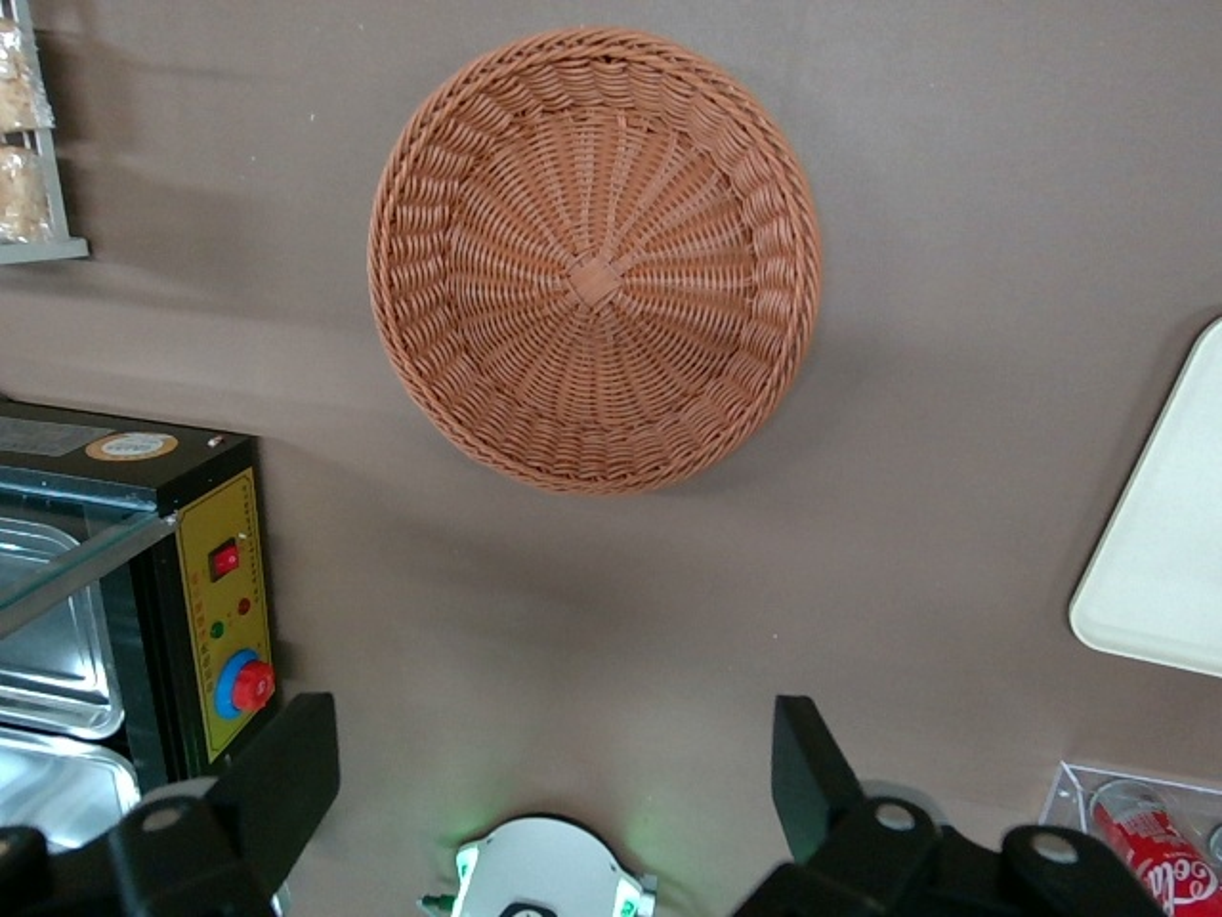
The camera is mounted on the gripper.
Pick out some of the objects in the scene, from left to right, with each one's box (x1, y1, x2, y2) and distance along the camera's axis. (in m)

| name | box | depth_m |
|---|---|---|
| silver metal tray | [0, 518, 124, 739] | 0.609 |
| silver metal tray | [0, 728, 139, 852] | 0.637 |
| gray rack | [0, 0, 88, 266] | 0.545 |
| black and yellow oven | [0, 401, 275, 848] | 0.532 |
| round wicker basket | [369, 29, 819, 493] | 0.510 |
| white tray | [1069, 319, 1222, 676] | 0.549 |
| red soda can | [1090, 779, 1222, 917] | 0.587 |

